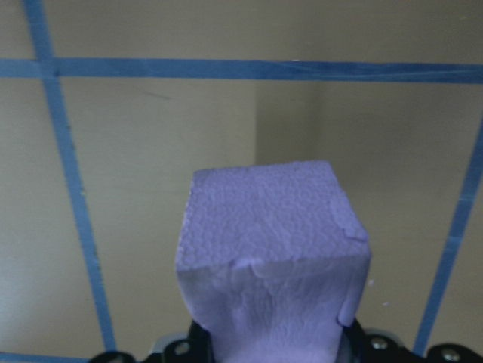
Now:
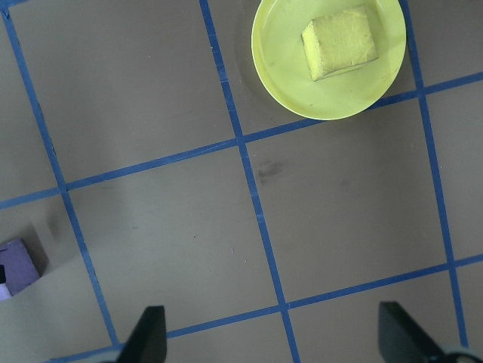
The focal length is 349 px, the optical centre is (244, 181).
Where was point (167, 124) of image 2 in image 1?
out of view
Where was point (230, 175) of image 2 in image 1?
[439, 145]
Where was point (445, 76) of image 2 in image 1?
out of view
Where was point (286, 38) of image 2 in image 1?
out of view
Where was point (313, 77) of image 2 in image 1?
out of view
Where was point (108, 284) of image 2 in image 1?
[116, 275]
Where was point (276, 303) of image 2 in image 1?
out of view
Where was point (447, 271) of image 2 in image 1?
out of view
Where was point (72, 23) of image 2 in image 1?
out of view
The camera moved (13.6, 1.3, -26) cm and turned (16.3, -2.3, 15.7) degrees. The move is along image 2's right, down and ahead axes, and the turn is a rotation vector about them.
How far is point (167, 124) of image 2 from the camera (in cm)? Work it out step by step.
Match in image 1: out of view, so can't triangulate
Depth by eye: about 44.7 cm
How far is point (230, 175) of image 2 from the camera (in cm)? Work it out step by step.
Match in image 1: (439, 145)
Lens distortion: small
With the camera's turn undone = (439, 145) rotated by (-16.3, 2.3, -15.7) degrees = (452, 190)
Parallax in x = 452 - 230 = 222 px
Pixels from centre = 452 - 244 = 208 px
Depth = (focal length * move right - pixels from centre * move ahead) / parallax = (349 * 13.6 - 208 * (-26)) / 222 = (4746.4 - (-5408)) / 222 = 10154.4 / 222 = 45.7 cm
